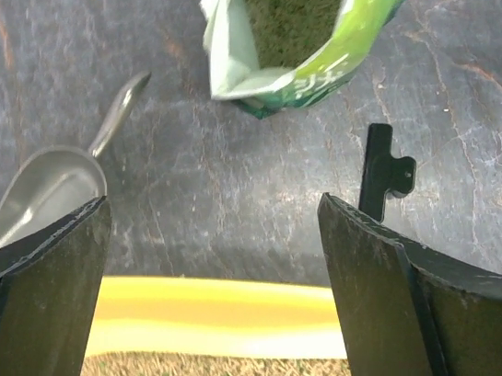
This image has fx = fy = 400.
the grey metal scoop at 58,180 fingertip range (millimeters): 265
